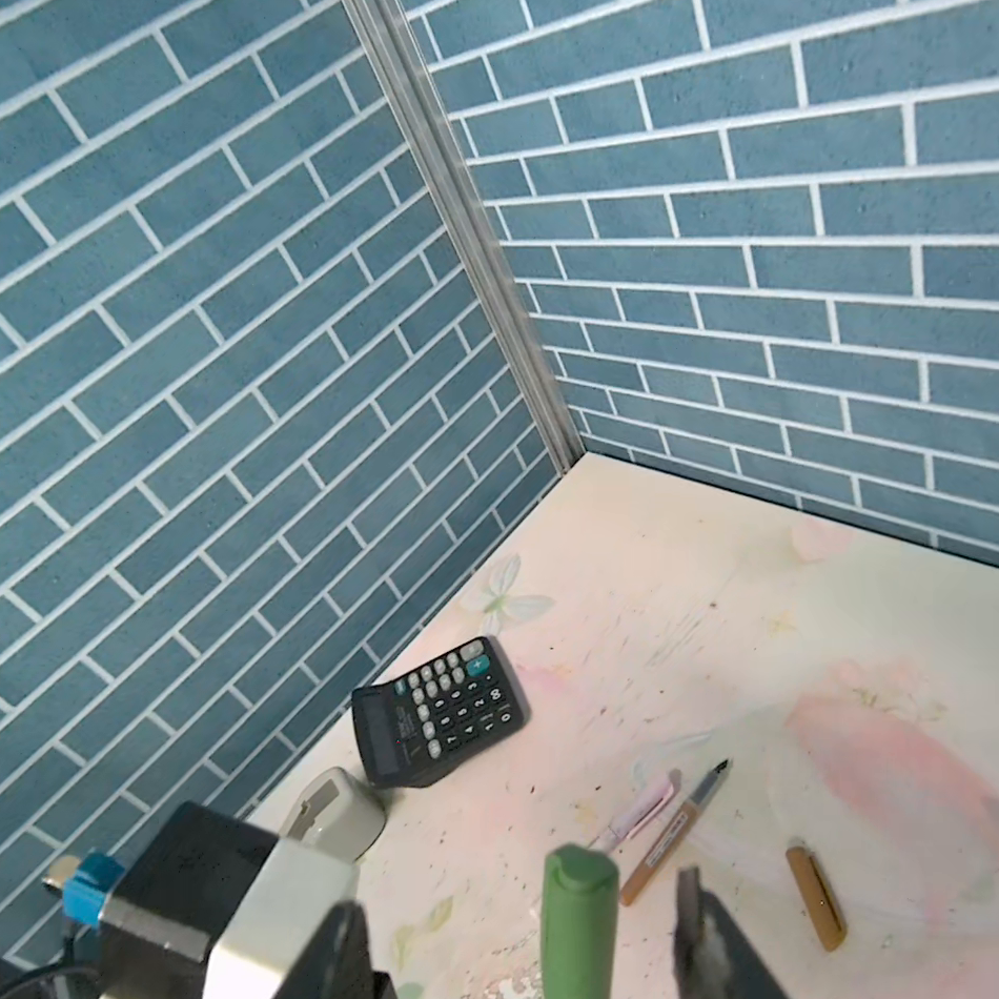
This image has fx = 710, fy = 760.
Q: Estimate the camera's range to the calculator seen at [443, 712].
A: Roughly 65.9 cm.
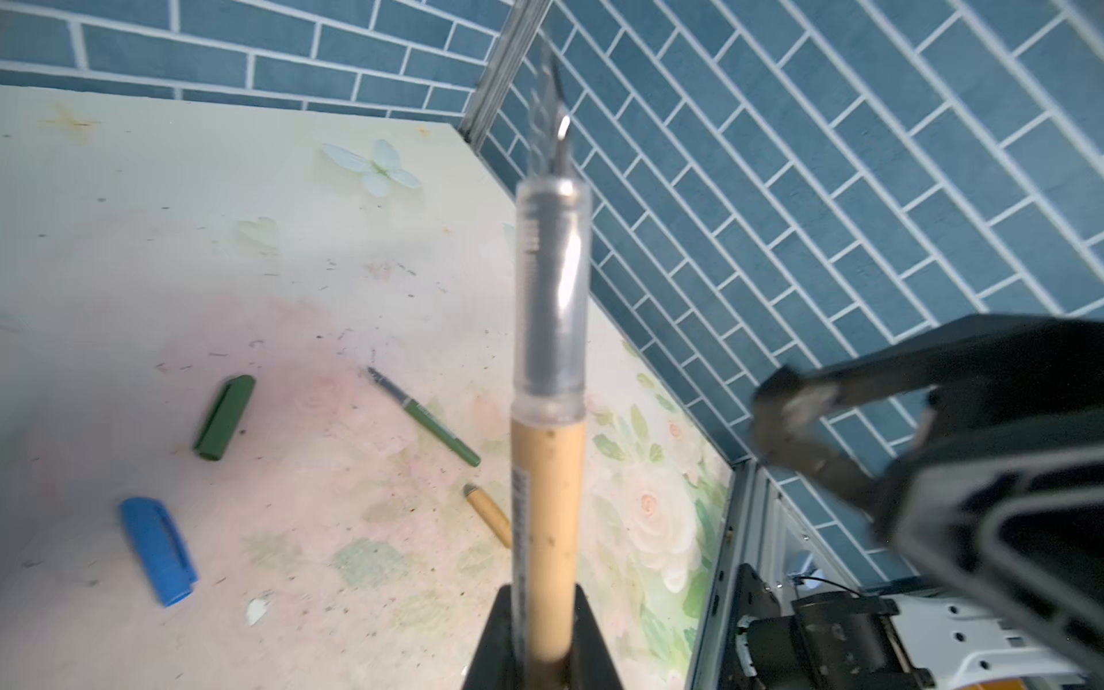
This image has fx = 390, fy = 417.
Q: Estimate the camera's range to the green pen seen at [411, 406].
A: Roughly 33.9 cm.
